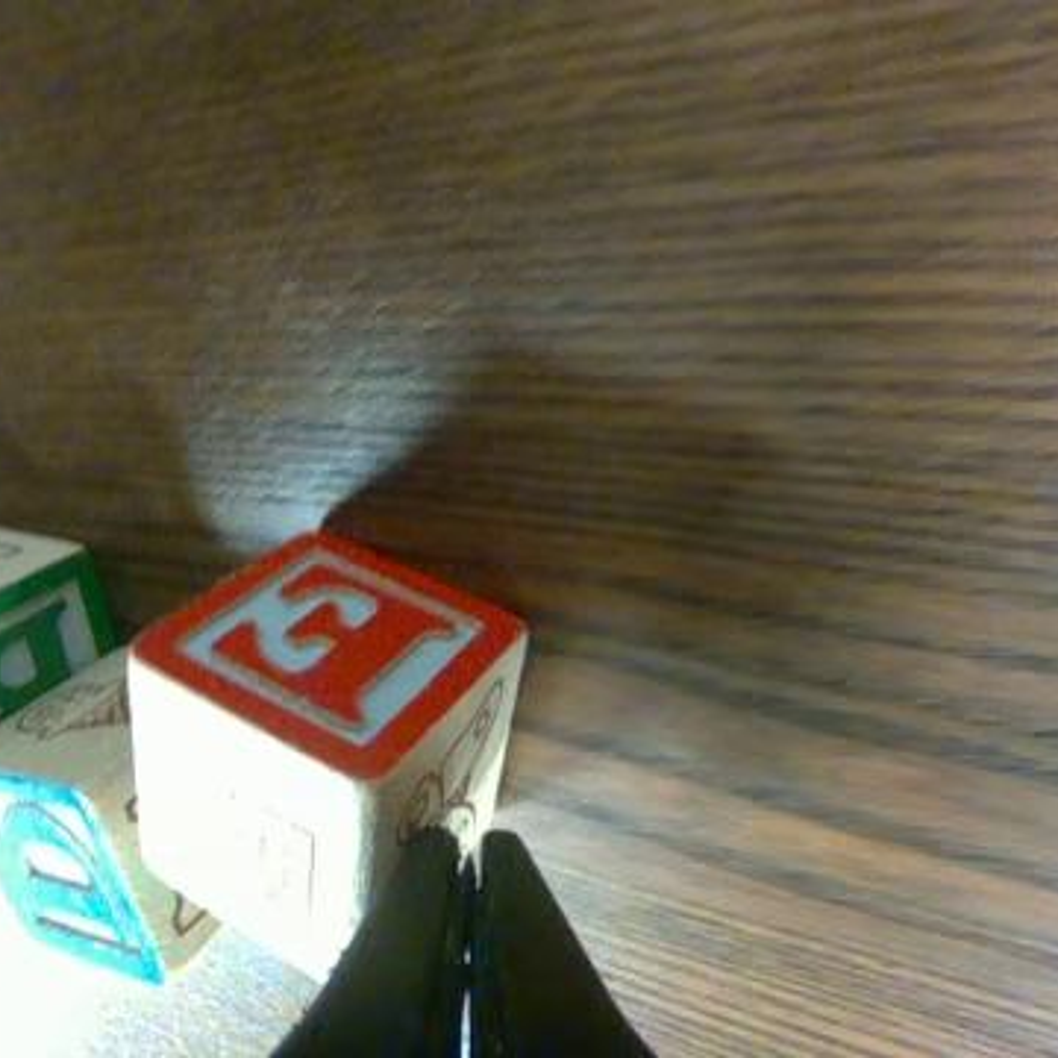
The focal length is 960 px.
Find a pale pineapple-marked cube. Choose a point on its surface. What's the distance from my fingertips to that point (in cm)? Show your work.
Where the fingertips would meet: at (459, 876), depth ≈ 9.5 cm
Pale pineapple-marked cube: at (42, 774), depth ≈ 11.1 cm
Forward = object depth − fingertip depth = 11.1 − 9.5 = 1.6 cm
Right of the fingertips ≈ -4.9 cm
Down from the fingertips ≈ -0.6 cm
Total distance = √(forward² + right² + down²) = √(1.6² + (-4.9)² + (-0.6)²) = 5.2 cm
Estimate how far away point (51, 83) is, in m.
0.107
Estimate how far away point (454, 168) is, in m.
0.087
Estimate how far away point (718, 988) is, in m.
0.111
